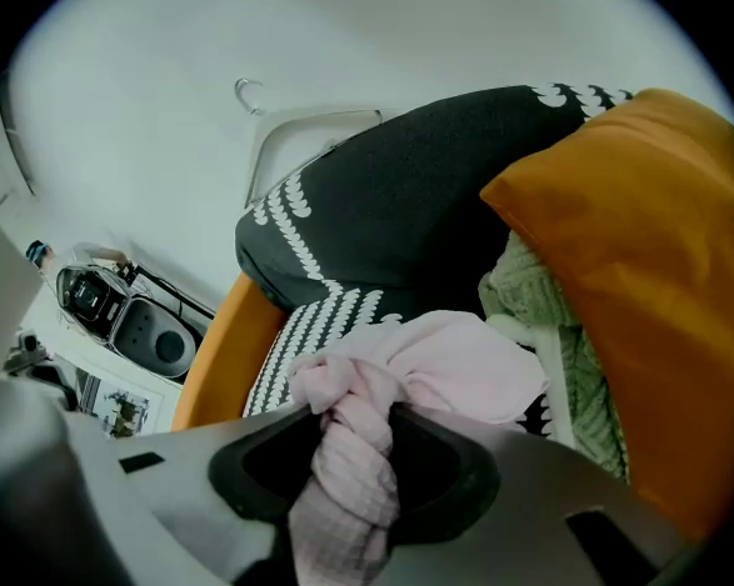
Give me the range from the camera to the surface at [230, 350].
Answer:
roughly 42.7 cm
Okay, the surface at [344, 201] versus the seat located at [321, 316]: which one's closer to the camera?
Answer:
the surface at [344, 201]
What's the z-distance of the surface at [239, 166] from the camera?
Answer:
roughly 35.0 cm
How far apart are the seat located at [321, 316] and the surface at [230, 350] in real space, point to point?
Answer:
roughly 27.2 cm
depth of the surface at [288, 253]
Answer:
roughly 44.3 cm
